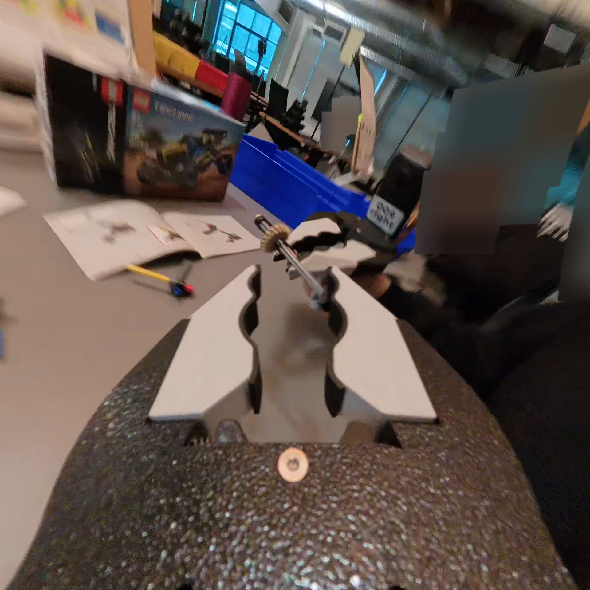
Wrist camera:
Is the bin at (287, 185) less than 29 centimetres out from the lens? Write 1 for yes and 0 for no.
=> 0
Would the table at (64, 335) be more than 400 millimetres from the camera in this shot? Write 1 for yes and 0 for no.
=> 0
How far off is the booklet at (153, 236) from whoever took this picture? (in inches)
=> 11.6 inches from the camera.
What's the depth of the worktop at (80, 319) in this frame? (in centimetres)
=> Roughly 20.6 centimetres.
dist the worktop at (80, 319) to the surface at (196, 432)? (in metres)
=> Estimated: 0.213 metres.
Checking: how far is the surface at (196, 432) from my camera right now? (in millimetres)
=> About 61 millimetres.
